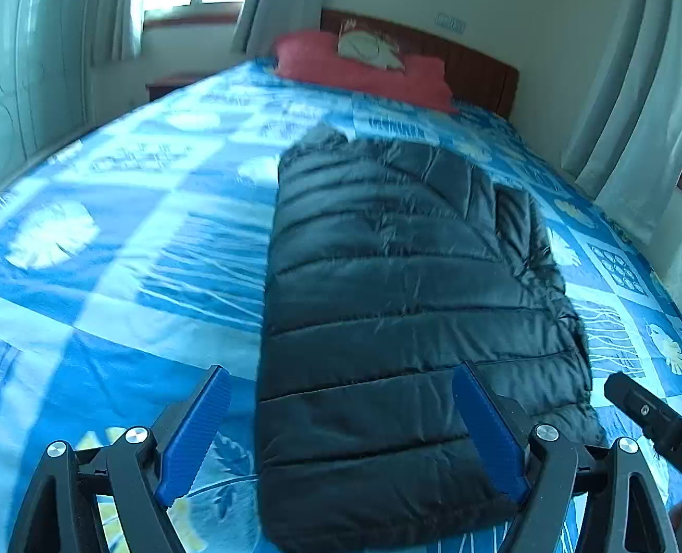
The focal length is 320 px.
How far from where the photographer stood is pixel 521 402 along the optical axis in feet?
0.474

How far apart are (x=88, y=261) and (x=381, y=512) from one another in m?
0.322

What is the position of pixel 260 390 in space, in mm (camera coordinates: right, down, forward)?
(-44, 63, 165)

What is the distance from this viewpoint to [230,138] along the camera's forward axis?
1.761 ft

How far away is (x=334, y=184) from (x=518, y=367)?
0.197 metres

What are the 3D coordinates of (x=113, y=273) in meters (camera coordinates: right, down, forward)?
(-0.212, -0.004, 0.245)

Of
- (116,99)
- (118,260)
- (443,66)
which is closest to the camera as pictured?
(118,260)

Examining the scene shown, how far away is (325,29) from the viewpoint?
1.296 meters

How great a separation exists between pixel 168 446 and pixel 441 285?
0.548 ft

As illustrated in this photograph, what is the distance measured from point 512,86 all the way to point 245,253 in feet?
6.127

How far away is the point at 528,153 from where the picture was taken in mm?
1100

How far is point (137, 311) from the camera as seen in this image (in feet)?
0.747

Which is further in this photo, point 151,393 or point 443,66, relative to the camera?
point 443,66

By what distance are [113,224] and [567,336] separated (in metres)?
0.443

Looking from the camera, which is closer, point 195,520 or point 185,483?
point 185,483

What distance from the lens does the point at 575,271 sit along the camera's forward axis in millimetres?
455

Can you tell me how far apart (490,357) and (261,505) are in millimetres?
145

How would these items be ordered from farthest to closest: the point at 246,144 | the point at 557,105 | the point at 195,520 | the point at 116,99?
the point at 116,99 → the point at 557,105 → the point at 246,144 → the point at 195,520

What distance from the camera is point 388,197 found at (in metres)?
0.241

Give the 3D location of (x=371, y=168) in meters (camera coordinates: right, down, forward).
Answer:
(0.027, -0.096, 0.274)

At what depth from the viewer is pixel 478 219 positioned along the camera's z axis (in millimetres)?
246

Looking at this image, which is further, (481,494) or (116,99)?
(116,99)

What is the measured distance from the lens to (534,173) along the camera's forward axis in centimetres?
86.0
